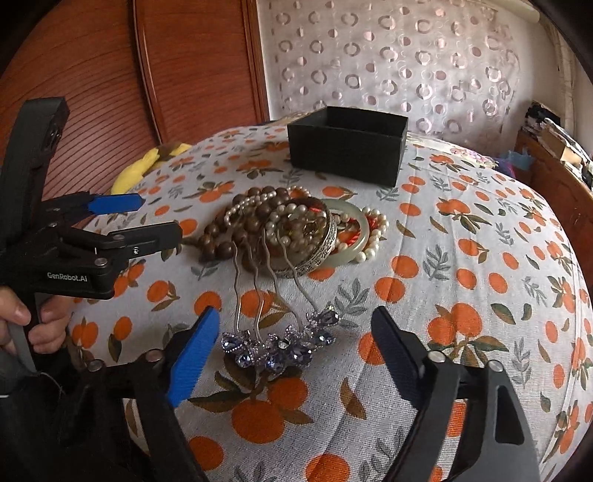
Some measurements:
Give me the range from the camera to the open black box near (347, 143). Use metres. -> 0.211 m
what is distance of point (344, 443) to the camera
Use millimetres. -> 79 mm
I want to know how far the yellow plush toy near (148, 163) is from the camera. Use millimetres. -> 496 mm
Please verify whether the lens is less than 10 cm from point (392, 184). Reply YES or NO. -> NO
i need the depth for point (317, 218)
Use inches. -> 6.2 in
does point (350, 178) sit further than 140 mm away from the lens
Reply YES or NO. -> YES
